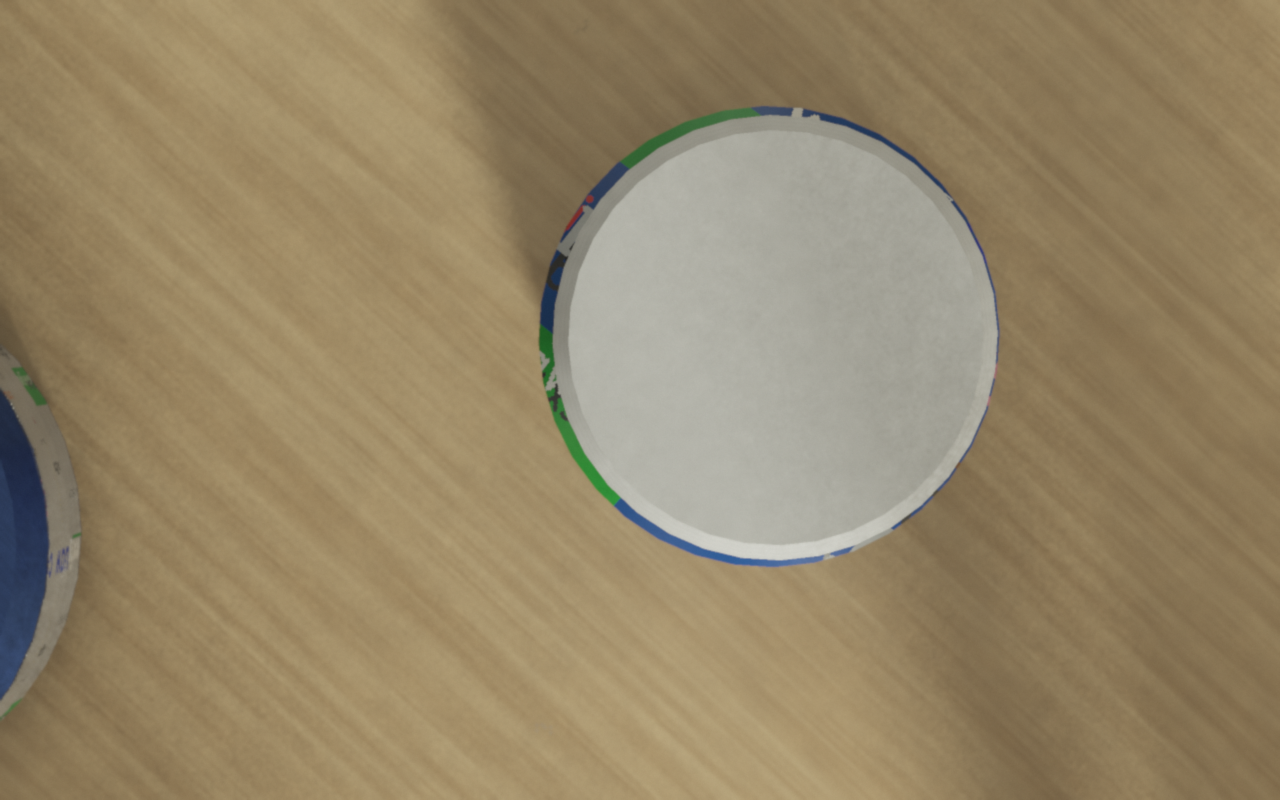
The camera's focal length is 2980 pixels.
**Is the distance from the camera to the surface at 1267,229 greater than the distance to the surface at 750,344? True or false?**
True.

**From this vantage point, how far off is the jar at 769,336 in inches?**
Around 14.6 inches.

**Work out how far the surface at 750,344 is from the jar at 769,336. Measure in inches.**
It comes to 0.1 inches.

**The surface at 166,274 to the surface at 961,341, how far in inches?**
It's about 6.4 inches.

